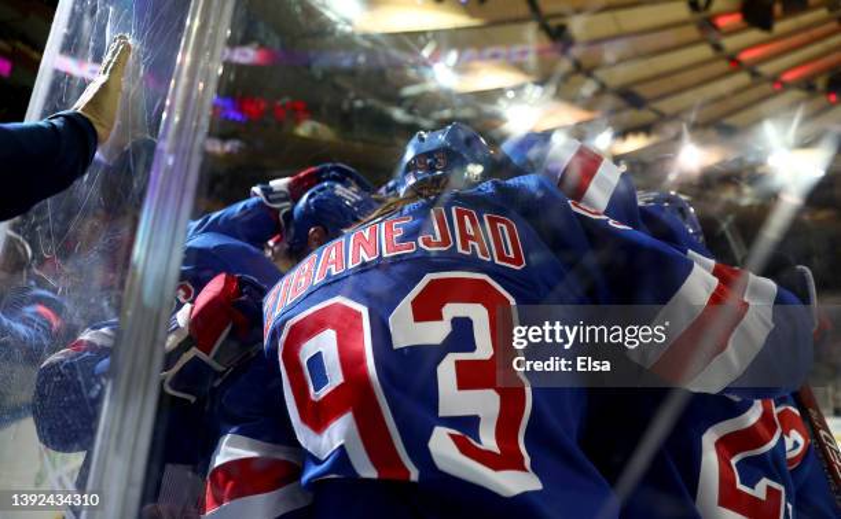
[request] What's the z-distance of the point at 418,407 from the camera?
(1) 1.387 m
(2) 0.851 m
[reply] 1
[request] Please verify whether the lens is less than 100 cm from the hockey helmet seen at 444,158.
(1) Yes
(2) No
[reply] 2
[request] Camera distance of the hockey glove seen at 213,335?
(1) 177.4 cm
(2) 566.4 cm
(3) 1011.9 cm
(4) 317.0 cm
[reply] 1
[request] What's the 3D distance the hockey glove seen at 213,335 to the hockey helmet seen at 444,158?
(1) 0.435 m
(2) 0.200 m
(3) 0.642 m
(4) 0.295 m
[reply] 3
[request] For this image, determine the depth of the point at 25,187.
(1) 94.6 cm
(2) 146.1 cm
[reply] 2
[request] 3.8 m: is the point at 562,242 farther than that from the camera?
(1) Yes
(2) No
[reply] 2
